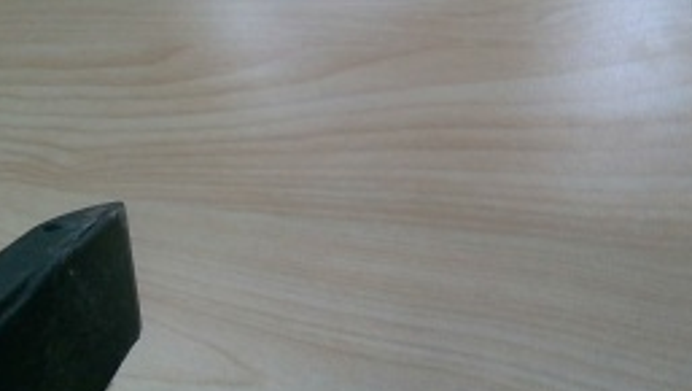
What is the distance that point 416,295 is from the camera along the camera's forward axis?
0.148 meters

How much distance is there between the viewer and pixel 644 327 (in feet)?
0.419

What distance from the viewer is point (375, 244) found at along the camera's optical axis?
162 millimetres

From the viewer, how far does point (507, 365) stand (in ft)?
0.426

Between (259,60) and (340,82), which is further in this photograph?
(259,60)

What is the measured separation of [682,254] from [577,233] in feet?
0.081

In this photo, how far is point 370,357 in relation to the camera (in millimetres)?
139

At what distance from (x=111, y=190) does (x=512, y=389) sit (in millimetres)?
146

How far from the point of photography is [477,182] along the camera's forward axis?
16.8 centimetres

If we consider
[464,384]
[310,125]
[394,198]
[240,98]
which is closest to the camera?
[464,384]

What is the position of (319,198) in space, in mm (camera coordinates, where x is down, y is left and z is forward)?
(1, 8, 178)

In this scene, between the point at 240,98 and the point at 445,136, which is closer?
the point at 445,136

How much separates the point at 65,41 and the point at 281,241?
0.187 meters

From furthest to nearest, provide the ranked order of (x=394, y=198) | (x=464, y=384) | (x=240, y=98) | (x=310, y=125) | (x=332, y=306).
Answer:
(x=240, y=98) > (x=310, y=125) > (x=394, y=198) > (x=332, y=306) > (x=464, y=384)

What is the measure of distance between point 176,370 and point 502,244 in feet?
0.292

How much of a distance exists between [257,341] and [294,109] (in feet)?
0.299

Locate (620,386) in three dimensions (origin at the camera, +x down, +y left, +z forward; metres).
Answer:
(0.040, -0.058, 0.120)

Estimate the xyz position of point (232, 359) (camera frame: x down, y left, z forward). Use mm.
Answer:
(41, 28, 148)

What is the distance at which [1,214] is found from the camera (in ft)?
0.676

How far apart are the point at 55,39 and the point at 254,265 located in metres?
0.196

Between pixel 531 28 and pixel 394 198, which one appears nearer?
pixel 394 198

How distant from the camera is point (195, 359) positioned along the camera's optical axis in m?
0.150

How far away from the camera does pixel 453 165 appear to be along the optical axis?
17.5 cm
